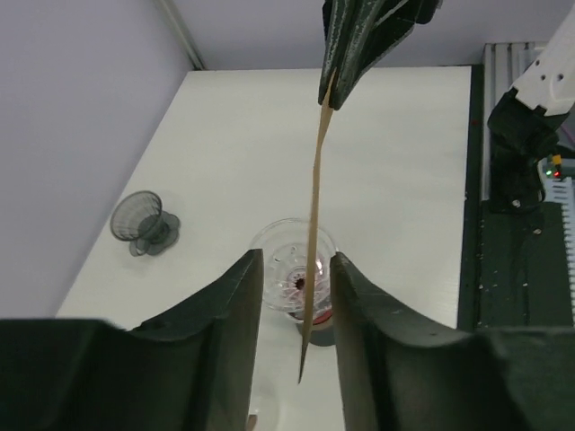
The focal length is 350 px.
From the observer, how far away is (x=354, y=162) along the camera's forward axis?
68.0 centimetres

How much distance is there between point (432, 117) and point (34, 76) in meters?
0.728

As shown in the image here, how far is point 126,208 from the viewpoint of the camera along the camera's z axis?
0.669 meters

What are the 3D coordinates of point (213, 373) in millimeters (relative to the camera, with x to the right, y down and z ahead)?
(-15, 31, 68)

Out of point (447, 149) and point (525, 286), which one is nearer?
point (525, 286)

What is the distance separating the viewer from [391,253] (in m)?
0.574

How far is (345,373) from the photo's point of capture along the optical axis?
0.339 feet

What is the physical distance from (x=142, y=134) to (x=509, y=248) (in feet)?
2.614

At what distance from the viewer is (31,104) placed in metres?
0.598

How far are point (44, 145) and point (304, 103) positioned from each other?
51.7 centimetres

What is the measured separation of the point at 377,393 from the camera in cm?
6.2

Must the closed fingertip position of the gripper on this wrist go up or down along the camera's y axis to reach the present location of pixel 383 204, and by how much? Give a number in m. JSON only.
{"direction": "up", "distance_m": 0.040}

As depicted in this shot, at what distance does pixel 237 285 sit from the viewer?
102 mm

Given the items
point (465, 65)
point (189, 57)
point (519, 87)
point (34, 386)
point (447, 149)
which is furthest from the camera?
point (189, 57)

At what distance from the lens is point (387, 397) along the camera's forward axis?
60 millimetres

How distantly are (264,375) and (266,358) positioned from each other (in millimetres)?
24

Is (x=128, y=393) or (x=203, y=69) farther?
(x=203, y=69)

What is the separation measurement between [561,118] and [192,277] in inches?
24.37

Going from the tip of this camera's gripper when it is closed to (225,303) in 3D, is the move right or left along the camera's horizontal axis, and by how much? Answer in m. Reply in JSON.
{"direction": "left", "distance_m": 0.018}

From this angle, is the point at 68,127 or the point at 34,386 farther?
the point at 68,127

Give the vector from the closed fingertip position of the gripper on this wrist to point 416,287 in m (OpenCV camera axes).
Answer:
(0.190, 0.091, 0.388)

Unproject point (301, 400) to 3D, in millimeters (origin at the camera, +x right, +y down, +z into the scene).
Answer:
(13, 265, 499)

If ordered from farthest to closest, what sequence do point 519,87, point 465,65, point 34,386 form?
1. point 465,65
2. point 519,87
3. point 34,386

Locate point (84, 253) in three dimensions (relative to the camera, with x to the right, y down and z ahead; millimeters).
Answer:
(-432, 78, 726)

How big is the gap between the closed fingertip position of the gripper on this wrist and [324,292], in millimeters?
241

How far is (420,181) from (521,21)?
39.8 centimetres

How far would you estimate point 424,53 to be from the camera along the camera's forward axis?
0.794 metres
